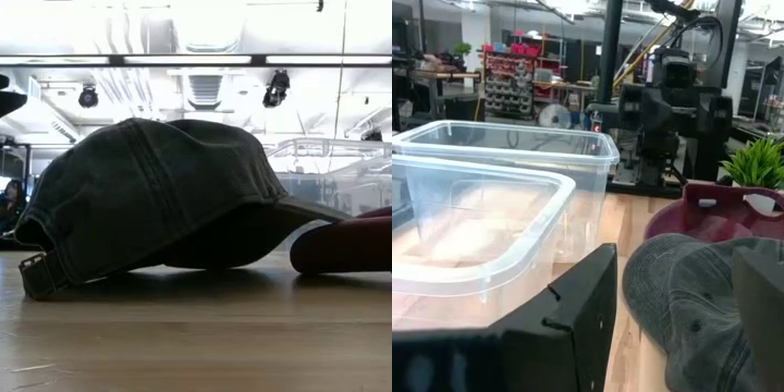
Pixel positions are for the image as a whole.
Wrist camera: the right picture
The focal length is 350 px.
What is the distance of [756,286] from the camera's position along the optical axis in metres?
0.083

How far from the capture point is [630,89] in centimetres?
54.6

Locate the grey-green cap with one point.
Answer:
[720, 305]

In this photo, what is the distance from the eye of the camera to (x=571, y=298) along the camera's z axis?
72mm

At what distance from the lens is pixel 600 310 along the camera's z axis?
0.264 ft

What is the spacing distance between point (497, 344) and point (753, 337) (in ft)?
0.240

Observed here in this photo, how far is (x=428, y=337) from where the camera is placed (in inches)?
1.53

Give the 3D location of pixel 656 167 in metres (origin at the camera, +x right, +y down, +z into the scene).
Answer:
(0.138, -0.058, 0.699)

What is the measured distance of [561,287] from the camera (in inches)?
3.05

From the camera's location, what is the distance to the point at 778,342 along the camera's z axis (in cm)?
7.3

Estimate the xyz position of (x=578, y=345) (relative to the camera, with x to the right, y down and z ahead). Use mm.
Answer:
(-1, 27, 65)

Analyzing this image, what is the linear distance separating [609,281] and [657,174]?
0.634m

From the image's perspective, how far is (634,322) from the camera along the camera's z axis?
34.2 centimetres

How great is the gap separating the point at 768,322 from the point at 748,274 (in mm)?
14

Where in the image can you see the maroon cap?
(725, 212)

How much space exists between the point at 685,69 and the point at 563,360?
56.5cm
